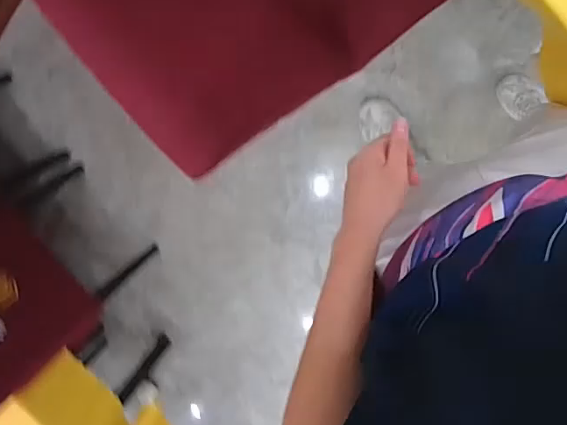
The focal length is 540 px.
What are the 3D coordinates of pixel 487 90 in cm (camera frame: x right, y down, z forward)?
(52.1, -32.4, 130.6)

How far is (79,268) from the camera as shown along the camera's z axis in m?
1.690

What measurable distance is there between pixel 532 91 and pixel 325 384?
106.6 cm

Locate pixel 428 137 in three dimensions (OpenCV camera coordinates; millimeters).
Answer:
(390, -207, 1418)

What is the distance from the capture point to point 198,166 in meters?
0.562

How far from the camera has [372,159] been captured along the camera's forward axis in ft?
1.832

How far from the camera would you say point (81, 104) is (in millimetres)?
1708

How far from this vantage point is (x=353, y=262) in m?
0.510

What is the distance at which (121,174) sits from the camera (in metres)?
1.727

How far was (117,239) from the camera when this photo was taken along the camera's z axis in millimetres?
1739

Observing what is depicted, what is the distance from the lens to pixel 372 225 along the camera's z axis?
1.719ft

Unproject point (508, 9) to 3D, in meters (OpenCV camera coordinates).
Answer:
(0.565, -0.544, 1.253)

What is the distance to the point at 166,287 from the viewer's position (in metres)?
1.813
